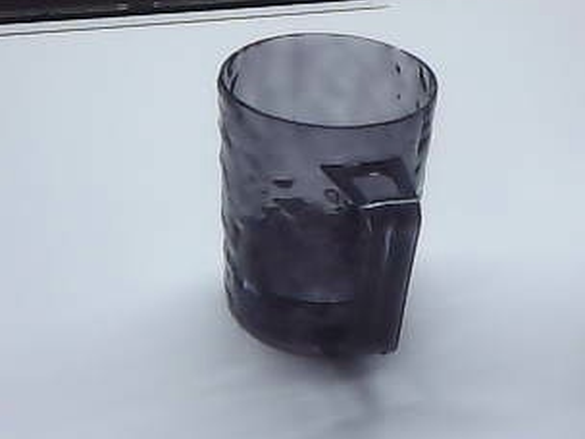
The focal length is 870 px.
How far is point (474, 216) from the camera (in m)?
0.404
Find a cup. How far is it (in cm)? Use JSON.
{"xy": [320, 183], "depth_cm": 28.1}
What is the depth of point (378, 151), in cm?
27.9
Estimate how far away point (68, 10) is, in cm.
58.8
